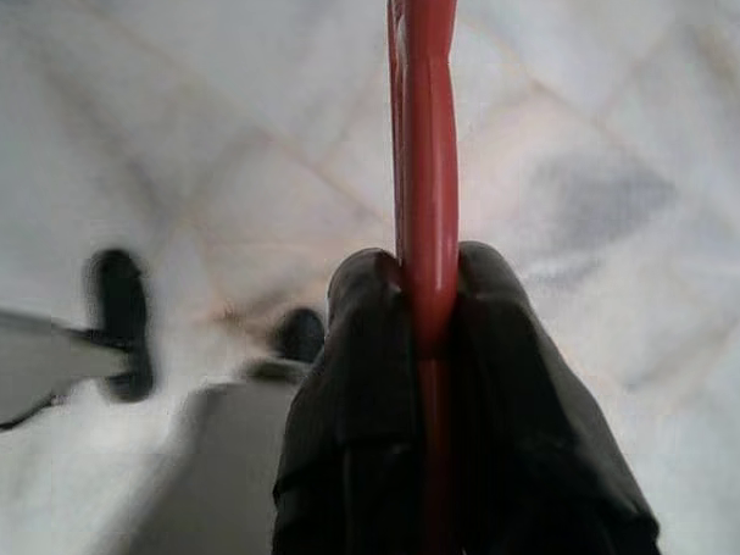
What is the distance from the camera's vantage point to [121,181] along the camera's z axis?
60.8 cm

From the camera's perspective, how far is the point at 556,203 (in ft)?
2.046

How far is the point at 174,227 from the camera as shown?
24.23 inches

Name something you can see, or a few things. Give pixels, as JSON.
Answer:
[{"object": "red hanger", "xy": [423, 133]}]

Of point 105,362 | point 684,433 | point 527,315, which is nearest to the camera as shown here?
point 527,315

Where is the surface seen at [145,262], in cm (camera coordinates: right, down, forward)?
(-28.4, -1.9, 62.0)

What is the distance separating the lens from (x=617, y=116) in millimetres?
614

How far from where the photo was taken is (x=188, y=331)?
0.630 metres

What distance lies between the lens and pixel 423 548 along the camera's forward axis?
0.064 meters

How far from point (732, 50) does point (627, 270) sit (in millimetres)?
294

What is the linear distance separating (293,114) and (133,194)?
22.3cm

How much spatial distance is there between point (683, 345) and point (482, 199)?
330 millimetres

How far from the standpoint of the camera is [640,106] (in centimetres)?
61.4

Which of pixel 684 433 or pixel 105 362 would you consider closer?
pixel 105 362

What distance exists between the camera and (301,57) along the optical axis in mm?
596

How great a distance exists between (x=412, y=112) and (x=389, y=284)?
0.027 m

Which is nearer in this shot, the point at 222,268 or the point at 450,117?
the point at 450,117

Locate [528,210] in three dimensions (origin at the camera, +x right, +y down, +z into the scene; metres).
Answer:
(0.200, -0.085, 0.624)
